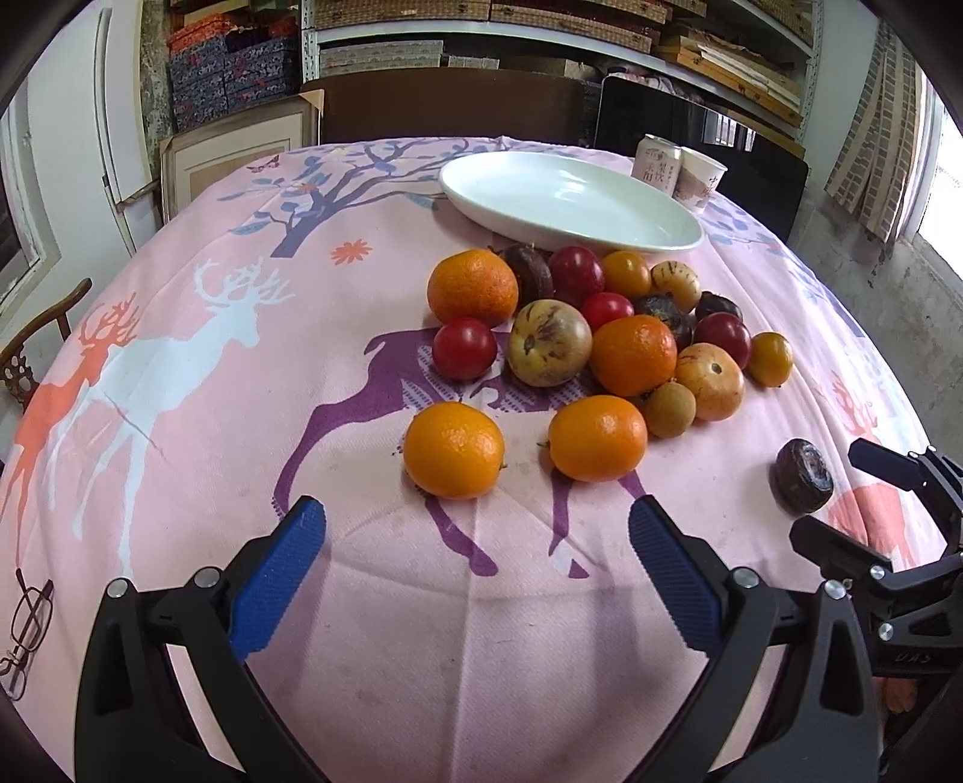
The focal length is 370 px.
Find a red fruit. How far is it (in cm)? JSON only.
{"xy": [463, 349], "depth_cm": 16.7}
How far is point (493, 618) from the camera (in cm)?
11.2
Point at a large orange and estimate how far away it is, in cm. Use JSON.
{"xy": [633, 352], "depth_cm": 15.8}
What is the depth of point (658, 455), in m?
0.161
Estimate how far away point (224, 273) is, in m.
0.232
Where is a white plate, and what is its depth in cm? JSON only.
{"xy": [553, 202], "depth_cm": 33.9}
